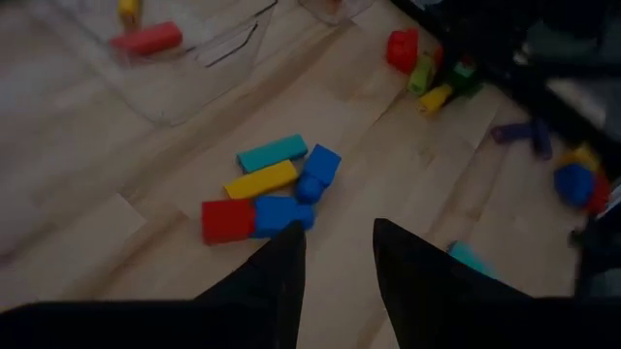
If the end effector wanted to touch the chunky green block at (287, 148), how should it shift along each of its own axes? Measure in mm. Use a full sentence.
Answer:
The fingertips will meet the chunky green block at (287, 148) after a gripper-frame move of 38 millimeters to the left, 33 millimeters down and 238 millimeters forward.
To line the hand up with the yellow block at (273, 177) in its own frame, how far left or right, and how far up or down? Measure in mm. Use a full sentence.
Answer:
The alignment correction needed for the yellow block at (273, 177) in gripper coordinates is 51 millimeters to the left and 55 millimeters down.
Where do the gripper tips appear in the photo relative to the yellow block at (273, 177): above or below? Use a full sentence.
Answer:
The gripper tips appear below the yellow block at (273, 177) in the photo.
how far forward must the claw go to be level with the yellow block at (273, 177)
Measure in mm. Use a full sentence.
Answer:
Moving straight along its axis, the tool tip reaches the level of the yellow block at (273, 177) after 207 millimeters.
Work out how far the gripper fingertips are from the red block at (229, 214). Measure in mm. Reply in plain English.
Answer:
Distance from the fingertips to the red block at (229, 214): 189 millimeters.
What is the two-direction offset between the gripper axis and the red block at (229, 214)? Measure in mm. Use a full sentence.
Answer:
The alignment correction needed for the red block at (229, 214) in the gripper's own frame is 84 millimeters to the left and 71 millimeters down.
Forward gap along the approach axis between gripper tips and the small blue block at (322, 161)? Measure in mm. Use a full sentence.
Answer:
The fingertips would draw even with the small blue block at (322, 161) after a forward move of 219 millimeters.
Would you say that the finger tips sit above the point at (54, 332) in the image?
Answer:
Yes.
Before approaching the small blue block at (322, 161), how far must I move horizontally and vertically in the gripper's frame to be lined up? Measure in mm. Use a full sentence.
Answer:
The sideways and vertical offset from the gripper's axis to the small blue block at (322, 161) is 1 millimeter to the left and 41 millimeters down.
